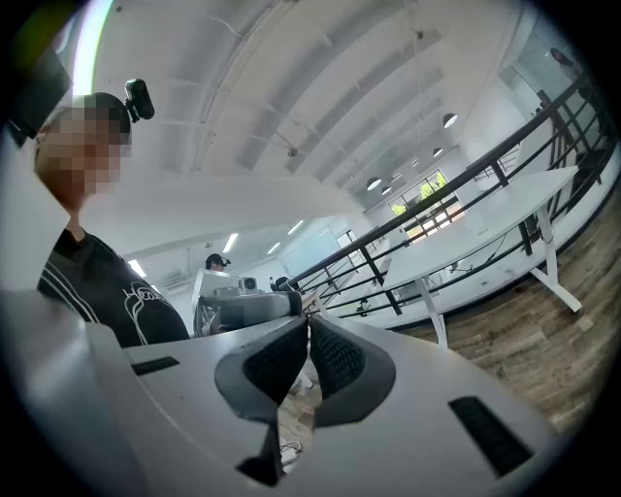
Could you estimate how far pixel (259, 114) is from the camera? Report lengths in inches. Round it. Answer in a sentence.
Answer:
Pixel (259, 114) sits 81 inches from the camera.
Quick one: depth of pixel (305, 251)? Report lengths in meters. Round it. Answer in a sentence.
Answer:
The range from the camera to pixel (305, 251) is 6.31 meters.
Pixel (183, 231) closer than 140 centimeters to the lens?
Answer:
No
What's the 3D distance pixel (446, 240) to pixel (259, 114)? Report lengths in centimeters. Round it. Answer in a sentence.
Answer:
A straight line from pixel (446, 240) to pixel (259, 114) would be 325 centimeters long.
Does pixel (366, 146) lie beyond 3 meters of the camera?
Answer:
Yes
